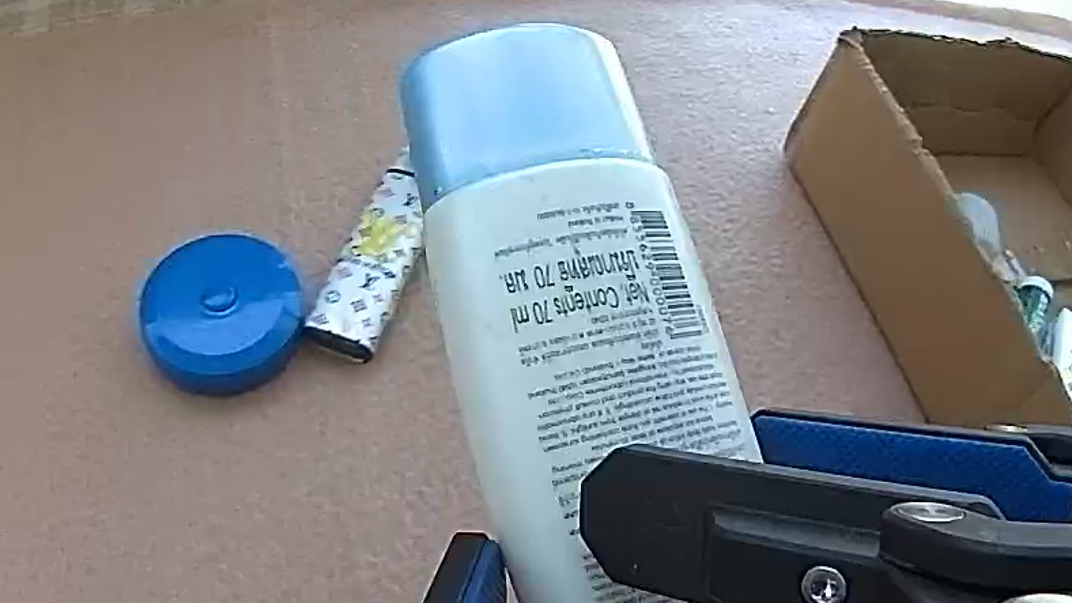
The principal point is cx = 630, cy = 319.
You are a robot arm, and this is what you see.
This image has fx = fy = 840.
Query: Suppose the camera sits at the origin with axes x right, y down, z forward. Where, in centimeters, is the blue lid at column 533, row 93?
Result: [-1.8, -4.0, 13.4]
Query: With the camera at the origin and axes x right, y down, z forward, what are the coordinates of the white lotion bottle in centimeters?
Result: [-1.1, -0.6, 12.5]
